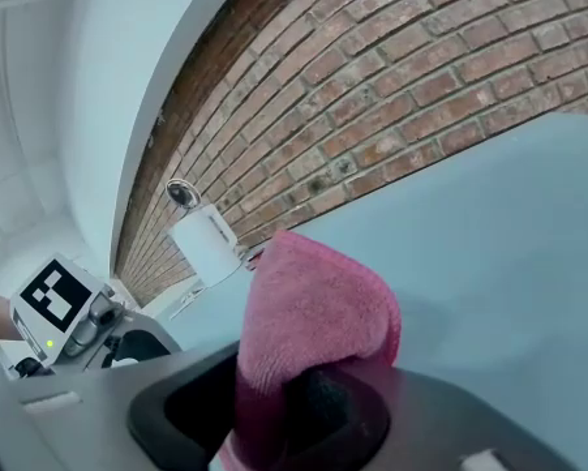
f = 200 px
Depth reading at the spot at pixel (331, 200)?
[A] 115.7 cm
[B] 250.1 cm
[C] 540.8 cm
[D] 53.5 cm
[D] 53.5 cm
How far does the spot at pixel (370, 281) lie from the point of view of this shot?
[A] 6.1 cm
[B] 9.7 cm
[B] 9.7 cm
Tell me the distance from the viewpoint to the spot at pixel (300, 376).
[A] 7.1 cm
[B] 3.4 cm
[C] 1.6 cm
[A] 7.1 cm
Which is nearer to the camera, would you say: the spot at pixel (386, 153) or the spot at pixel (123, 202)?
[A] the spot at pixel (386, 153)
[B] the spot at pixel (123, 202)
[A] the spot at pixel (386, 153)
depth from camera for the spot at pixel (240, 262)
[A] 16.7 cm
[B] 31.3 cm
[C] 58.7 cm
[C] 58.7 cm
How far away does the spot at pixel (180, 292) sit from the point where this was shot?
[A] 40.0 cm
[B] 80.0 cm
[B] 80.0 cm
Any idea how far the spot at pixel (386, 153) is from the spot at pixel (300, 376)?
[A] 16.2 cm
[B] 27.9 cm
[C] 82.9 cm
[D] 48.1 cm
[D] 48.1 cm
